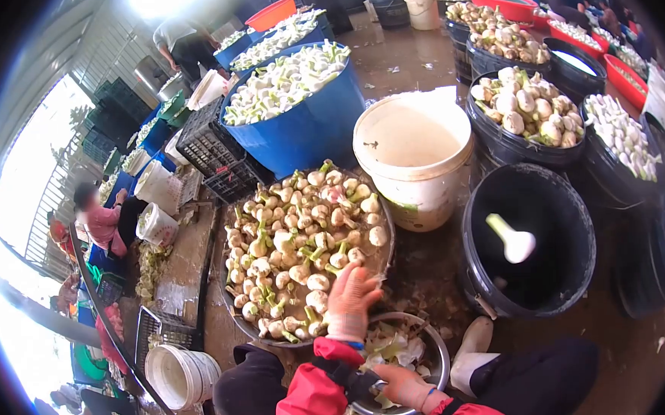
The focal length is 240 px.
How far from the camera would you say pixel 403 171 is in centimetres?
50.6

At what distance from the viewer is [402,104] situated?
645mm

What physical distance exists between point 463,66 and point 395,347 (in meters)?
1.376

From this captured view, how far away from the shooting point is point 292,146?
0.939 meters

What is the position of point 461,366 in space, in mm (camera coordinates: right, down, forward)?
(325, 400, 427)

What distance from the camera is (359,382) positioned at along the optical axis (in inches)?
11.77

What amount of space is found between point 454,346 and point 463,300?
0.152 m

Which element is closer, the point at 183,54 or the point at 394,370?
the point at 394,370

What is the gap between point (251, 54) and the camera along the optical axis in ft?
3.903

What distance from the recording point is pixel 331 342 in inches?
12.37

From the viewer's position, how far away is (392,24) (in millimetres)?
1881

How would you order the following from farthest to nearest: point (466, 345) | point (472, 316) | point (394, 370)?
point (472, 316) → point (466, 345) → point (394, 370)

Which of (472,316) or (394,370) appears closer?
(394,370)

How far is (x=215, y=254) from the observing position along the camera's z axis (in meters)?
1.173

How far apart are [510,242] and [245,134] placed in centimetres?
85.4

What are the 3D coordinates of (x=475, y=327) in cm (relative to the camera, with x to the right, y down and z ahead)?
(40.5, 34.0, 51.3)

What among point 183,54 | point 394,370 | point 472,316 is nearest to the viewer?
point 394,370

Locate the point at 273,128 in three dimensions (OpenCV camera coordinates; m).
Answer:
(-0.211, -0.283, 0.787)

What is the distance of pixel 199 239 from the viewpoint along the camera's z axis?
1268 millimetres

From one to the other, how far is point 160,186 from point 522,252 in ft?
6.497

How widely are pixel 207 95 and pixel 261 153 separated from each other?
0.735 m

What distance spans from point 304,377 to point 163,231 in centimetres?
153.3
